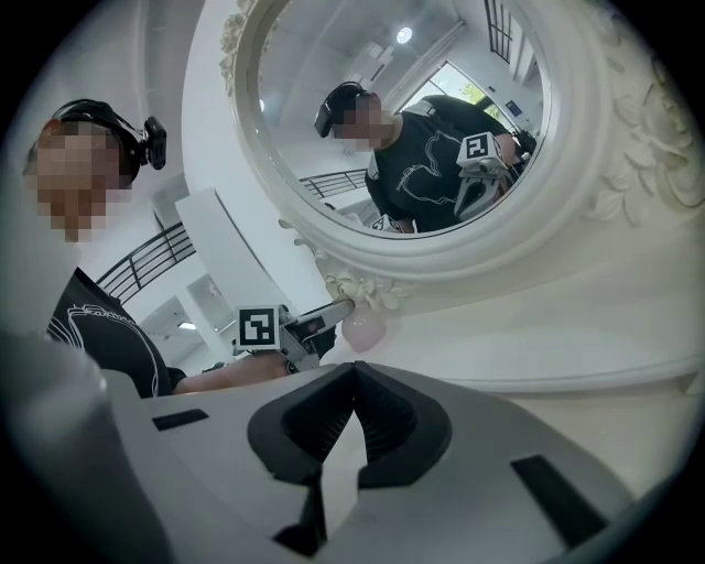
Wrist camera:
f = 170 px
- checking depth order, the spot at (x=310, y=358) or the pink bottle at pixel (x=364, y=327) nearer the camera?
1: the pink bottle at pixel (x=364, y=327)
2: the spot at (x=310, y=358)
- 2
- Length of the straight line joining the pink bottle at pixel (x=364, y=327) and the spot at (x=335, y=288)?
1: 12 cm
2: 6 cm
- 1
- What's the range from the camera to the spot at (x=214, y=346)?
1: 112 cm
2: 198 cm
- 2
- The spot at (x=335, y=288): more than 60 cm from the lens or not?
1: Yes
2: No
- 2
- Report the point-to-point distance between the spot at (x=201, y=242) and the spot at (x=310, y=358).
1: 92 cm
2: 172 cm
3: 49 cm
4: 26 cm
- 1
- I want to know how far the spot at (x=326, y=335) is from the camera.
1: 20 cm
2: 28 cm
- 2
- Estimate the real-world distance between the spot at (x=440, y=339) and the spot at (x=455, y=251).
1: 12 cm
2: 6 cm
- 1
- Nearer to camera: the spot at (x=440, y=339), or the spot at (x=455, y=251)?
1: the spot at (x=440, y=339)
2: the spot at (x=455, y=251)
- 2
